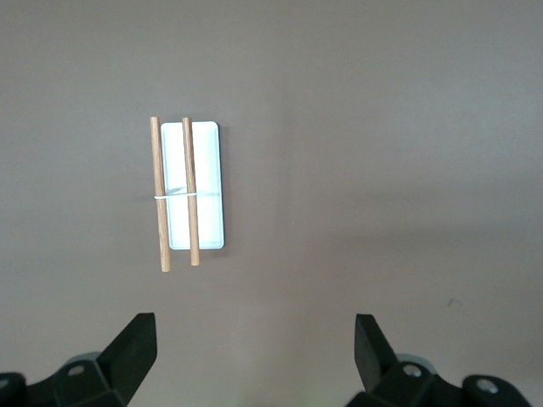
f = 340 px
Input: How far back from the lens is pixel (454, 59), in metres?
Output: It's about 0.604 metres away.
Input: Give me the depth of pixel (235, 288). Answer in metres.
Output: Approximately 0.674 metres.
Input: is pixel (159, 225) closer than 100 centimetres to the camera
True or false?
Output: True.
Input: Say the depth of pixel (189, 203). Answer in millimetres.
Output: 572 millimetres from the camera.
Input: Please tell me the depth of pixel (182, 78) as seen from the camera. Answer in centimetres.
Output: Somewhere near 62.5 centimetres.
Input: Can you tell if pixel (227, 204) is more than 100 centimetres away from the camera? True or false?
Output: False.
